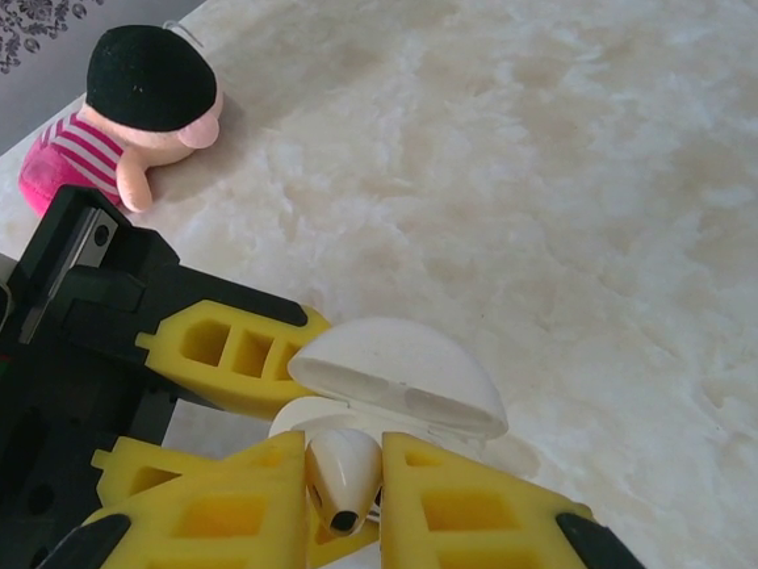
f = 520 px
Question: Is it false that the black cap at (150, 82) is smaller than the lid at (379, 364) in real life?
Answer: Yes

Question: Would swinging the camera left bring the black cap at (150, 82) closer to the middle of the image?
Answer: Yes

Question: From the camera's angle, does the whitish earbud at (343, 456) head right if it's pushed away from the black cap at (150, 82)?
Answer: Yes

Question: With the lid in the right hand and the black cap at (150, 82) in the left, each pinched across its width, which hand has the smaller gap between its fingers, left arm or right arm?
Answer: Right arm

Question: To get the black cap at (150, 82) sharp after focusing on the lid, would the focus have to move farther out?
Answer: Yes

